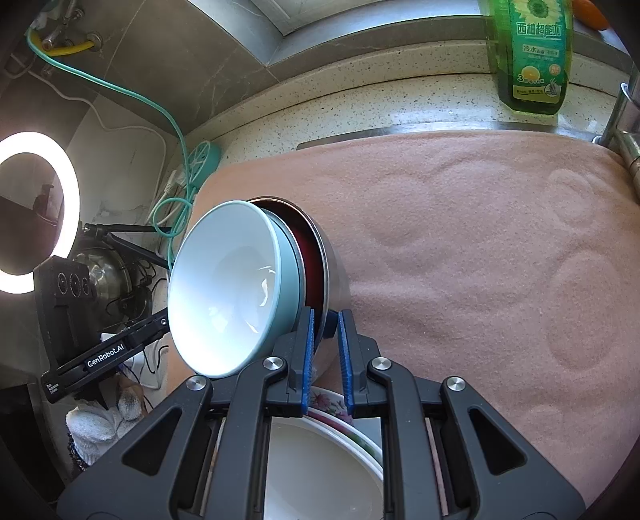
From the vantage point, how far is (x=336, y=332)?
131 millimetres

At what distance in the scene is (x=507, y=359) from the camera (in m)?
0.120

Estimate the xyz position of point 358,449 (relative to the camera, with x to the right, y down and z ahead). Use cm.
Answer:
(2.1, 11.4, 10.7)

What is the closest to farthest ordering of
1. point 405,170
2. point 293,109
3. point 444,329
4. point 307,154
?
point 444,329 < point 405,170 < point 307,154 < point 293,109

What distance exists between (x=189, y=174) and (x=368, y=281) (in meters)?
0.410

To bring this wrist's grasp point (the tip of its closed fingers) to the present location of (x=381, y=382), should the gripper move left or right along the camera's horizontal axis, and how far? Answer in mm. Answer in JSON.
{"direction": "right", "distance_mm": 19}

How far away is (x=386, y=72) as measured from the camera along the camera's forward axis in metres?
0.262

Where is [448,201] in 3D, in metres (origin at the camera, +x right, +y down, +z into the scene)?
(0.100, -0.040, 0.172)

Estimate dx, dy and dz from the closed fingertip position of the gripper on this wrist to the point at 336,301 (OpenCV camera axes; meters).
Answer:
(0.007, -0.011, -0.003)

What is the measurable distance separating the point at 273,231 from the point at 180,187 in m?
0.422

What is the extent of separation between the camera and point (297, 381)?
0.238 feet

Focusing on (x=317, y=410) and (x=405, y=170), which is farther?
(x=405, y=170)

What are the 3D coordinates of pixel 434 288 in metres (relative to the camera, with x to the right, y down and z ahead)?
(0.080, 0.026, 0.161)

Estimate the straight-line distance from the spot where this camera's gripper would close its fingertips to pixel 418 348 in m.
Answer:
0.080

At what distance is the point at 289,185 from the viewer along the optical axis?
0.264m

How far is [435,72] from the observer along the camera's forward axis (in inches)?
9.22

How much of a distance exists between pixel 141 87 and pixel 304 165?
423 millimetres

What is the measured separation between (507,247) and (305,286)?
14.3cm

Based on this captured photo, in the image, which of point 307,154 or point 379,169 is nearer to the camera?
point 379,169

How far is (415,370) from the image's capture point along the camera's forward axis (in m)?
0.153

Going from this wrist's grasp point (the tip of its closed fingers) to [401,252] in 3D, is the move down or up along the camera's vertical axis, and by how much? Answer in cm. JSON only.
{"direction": "up", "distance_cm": 3.7}

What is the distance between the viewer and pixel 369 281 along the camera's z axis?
0.189 m

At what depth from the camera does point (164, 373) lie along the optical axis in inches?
14.96

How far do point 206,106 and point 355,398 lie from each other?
0.531m

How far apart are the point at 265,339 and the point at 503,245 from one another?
0.544ft

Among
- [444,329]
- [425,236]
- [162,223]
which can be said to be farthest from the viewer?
[162,223]

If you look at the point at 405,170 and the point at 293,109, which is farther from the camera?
the point at 293,109
